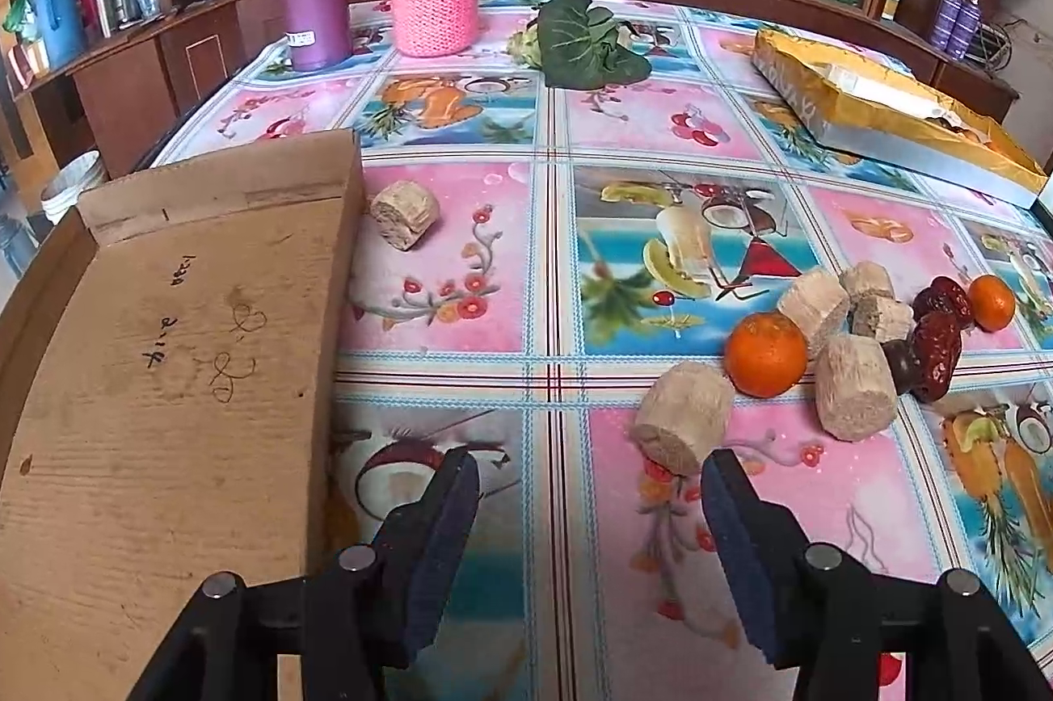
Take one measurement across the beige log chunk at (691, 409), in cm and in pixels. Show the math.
Real span ~ 3.5 cm
Opposite edges: (649, 460), (722, 374)
Apparent span = sqrt((722 - 649)**2 + (460 - 374)**2) = 113 px
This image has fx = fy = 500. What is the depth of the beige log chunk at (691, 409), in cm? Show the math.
Distance from the camera = focal length * real span / apparent span = 500 * 3.5 / 113 = 15.5 cm
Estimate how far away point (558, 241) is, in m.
0.22
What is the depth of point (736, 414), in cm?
17.3
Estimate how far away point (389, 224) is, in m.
0.20
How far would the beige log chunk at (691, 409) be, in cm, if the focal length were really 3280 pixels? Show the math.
Distance from the camera = focal length * real span / apparent span = 3280 * 3.5 / 113 = 101.6 cm
